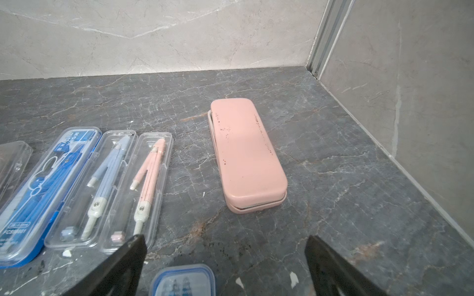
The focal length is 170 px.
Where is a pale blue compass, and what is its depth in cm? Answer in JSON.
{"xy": [102, 184], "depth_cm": 19.1}
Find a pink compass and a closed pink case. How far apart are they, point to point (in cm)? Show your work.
Pink compass: at (146, 184), depth ≈ 19.3 cm
Closed pink case: at (246, 154), depth ≈ 20.0 cm
Difference across the image ≈ 12.1 cm
Depth difference = 20.0 - 19.3 = 0.7 cm
Distance = √(difference across the image² + depth difference²) = √(12.1² + 0.7²) = 12.1 cm
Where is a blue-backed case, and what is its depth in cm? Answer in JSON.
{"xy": [46, 192], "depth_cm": 18.1}
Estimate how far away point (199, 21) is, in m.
0.36
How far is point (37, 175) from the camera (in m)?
0.20
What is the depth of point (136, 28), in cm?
35.6
